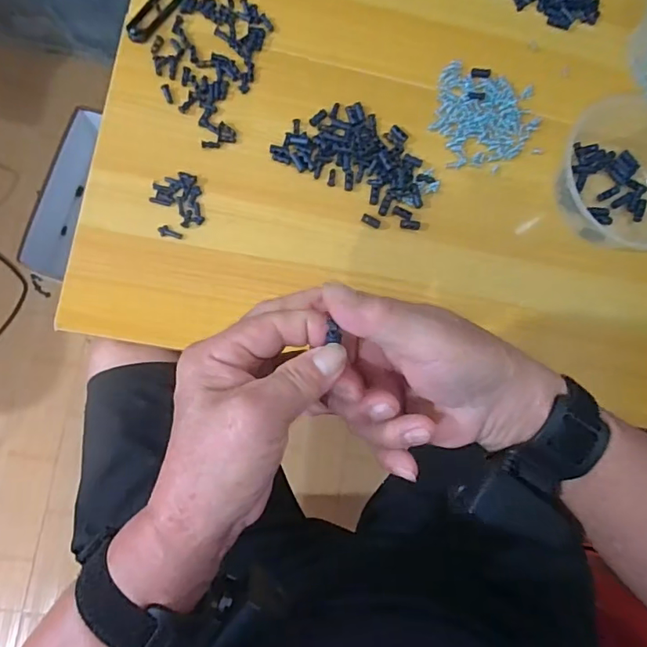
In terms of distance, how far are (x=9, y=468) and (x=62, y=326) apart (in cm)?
59.6

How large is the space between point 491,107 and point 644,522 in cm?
39.8

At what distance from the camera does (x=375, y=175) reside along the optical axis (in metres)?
0.475

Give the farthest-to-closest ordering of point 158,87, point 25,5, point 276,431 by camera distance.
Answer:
point 25,5 → point 158,87 → point 276,431

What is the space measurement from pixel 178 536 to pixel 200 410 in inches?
2.32

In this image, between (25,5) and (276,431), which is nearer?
(276,431)

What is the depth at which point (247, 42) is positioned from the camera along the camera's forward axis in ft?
1.596

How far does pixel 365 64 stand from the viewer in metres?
0.494

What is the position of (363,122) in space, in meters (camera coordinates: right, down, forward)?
(0.038, -0.187, 0.484)

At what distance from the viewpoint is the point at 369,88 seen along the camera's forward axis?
0.492m

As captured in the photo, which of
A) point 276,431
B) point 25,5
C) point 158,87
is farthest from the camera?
point 25,5

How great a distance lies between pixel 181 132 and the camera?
1.519 ft

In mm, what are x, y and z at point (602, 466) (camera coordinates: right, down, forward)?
(149, 77, 262)

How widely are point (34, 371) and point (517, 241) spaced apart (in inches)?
32.61

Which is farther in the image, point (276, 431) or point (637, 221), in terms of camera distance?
point (637, 221)

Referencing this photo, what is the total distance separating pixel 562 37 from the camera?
0.528m

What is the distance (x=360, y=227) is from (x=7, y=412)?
758 millimetres

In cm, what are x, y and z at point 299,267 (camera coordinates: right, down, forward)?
(-2.2, -5.0, 46.1)

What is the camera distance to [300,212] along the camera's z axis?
1.538 ft

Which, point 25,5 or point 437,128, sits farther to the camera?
point 25,5

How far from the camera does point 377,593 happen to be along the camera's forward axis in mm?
369

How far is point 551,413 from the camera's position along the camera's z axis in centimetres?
26.0

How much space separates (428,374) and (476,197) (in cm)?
29.5
